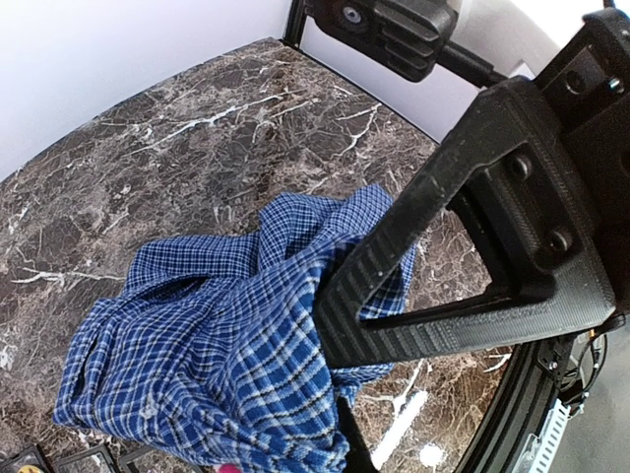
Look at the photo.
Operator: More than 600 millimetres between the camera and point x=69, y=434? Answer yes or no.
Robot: no
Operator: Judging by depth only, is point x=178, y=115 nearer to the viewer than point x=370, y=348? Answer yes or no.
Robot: no
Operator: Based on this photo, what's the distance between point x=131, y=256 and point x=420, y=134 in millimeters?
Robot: 511 millimetres
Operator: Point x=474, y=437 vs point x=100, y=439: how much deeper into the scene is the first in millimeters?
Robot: 78 millimetres
